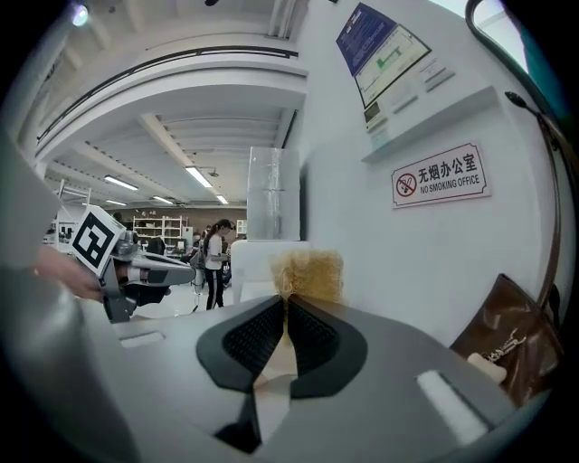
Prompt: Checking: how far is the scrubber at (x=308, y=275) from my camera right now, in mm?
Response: 115 millimetres

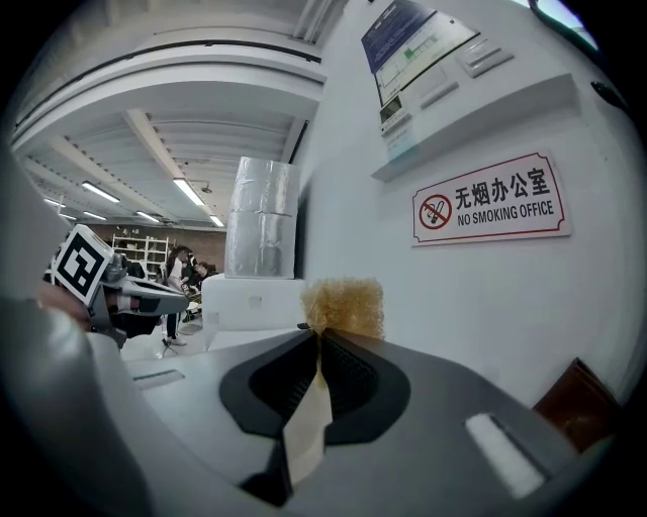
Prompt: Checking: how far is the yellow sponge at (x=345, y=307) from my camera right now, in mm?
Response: 113 millimetres

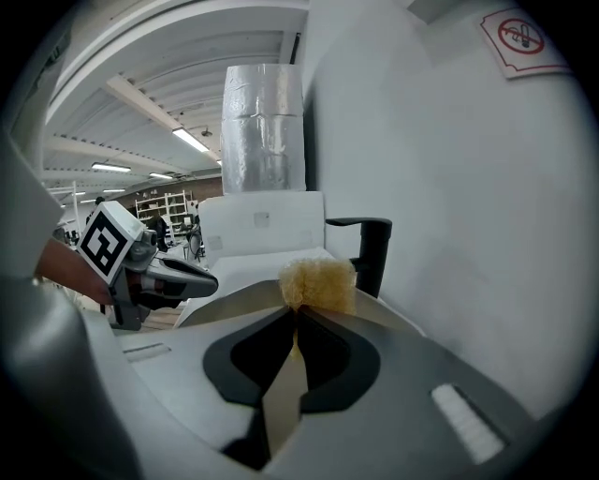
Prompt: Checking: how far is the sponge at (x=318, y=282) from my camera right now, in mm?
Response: 112 millimetres

